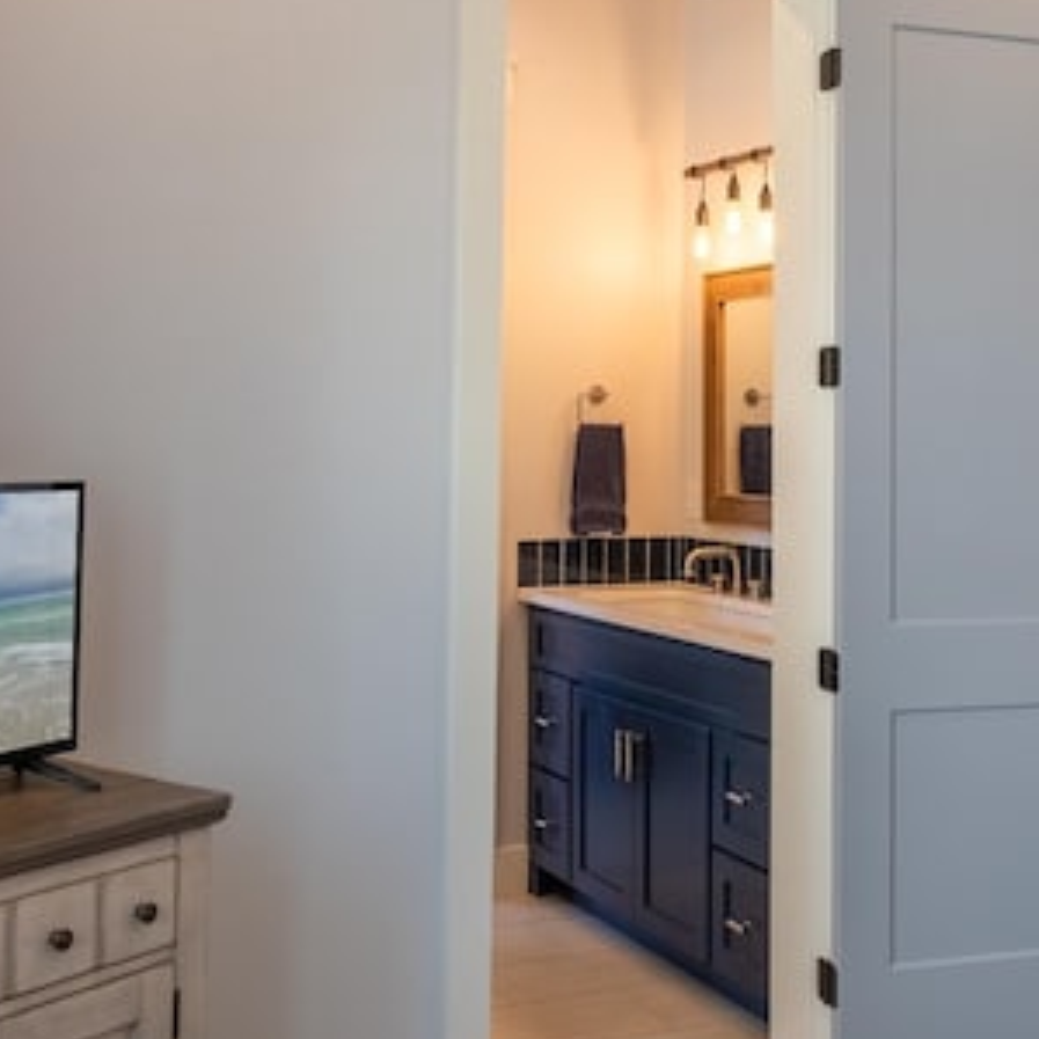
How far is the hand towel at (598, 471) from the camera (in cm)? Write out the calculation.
Endpoints: (598, 421), (598, 534)
True size ≈ 34.4 cm
Size in pixels = 534 - 421 = 113 px
Focal length ≈ 1510 px
Depth = focal length × true size / size in pixels = 1510 × 34.4 / 113 = 459.7 cm
